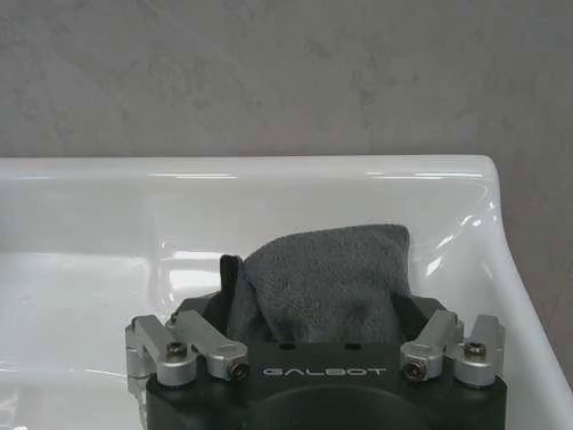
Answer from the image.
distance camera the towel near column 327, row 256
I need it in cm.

Roughly 23 cm.

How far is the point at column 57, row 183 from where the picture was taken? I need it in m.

I'd say 0.30 m.

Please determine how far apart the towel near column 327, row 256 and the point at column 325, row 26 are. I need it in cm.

I get 13 cm.

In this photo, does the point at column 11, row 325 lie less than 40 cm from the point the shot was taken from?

yes

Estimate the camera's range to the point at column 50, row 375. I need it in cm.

The camera is 26 cm from the point at column 50, row 375.

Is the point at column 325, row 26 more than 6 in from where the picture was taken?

yes

